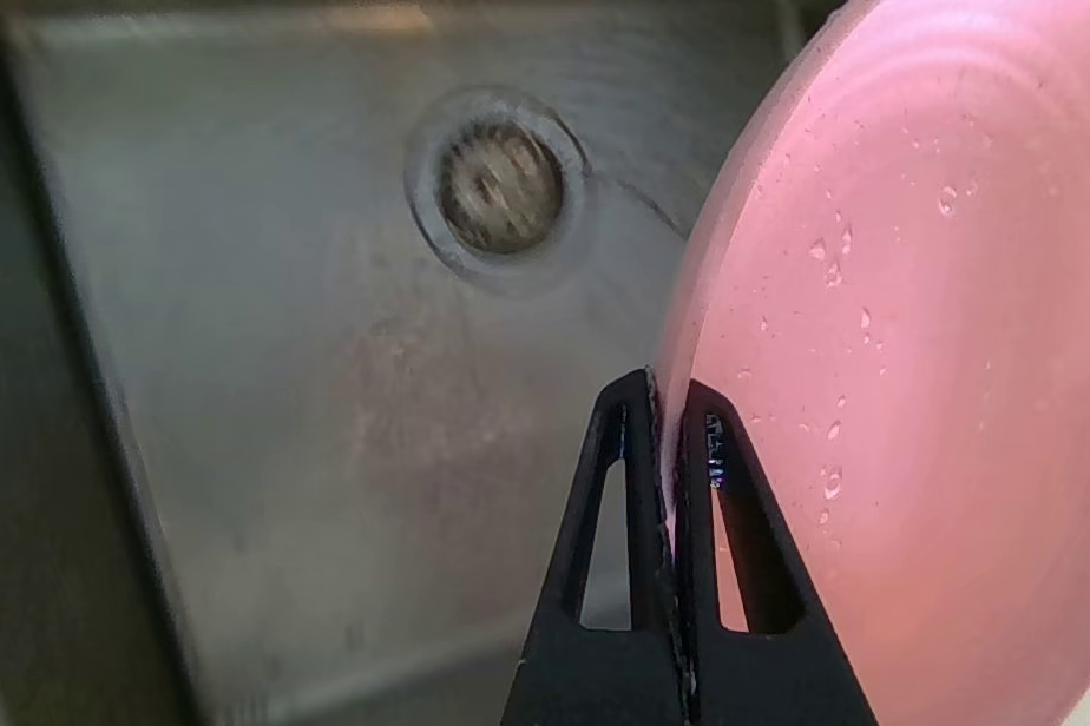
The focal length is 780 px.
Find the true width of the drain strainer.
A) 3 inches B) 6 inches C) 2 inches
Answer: A
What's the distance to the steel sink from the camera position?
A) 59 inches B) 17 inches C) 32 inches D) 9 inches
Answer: B
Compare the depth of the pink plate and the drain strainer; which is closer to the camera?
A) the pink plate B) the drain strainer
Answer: A
